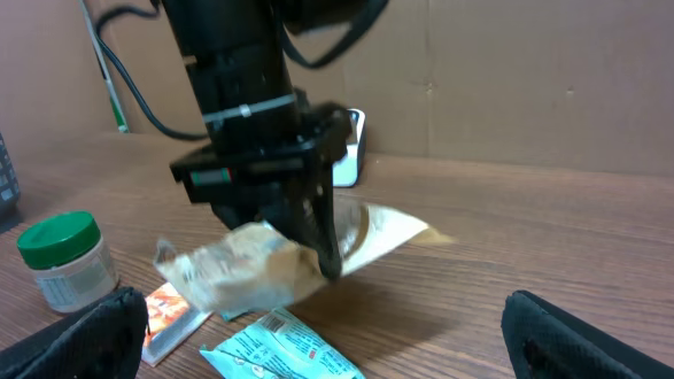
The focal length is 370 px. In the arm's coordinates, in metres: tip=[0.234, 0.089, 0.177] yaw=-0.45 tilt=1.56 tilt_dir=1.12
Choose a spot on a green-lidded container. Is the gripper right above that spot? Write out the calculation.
Green-lidded container: at (61, 245)
Where the gripper would land: below the picture
Gap right in the picture ≈ -0.261 m
Gap up in the picture ≈ 0.212 m
Picture right, in the arm's axes = (cos(yaw), sin(yaw)) = (cos(-0.45), sin(-0.45)) = (0.900, -0.435)
Picture up, in the arm's axes = (-sin(yaw), cos(yaw)) = (0.435, 0.900)
Move = gap right * picture right + gap up * picture up = -0.261 * (0.900, -0.435) + 0.212 * (0.435, 0.900) = (-0.143, 0.304) m
Goal = tip + move = (0.234, 0.089) + (-0.143, 0.304) = (0.091, 0.393) m
Length of the move = sqrt((-0.143)^2 + 0.304^2) = 0.336 m
Lined up (within 0.02 m)? 0.336 >= 0.02, so no
